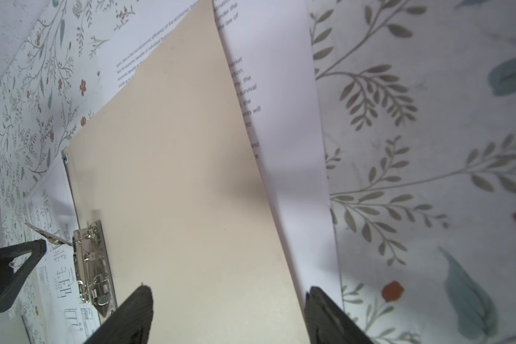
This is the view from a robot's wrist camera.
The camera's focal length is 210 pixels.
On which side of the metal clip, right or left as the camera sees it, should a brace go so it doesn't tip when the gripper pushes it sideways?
left

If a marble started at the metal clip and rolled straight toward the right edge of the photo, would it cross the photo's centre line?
yes

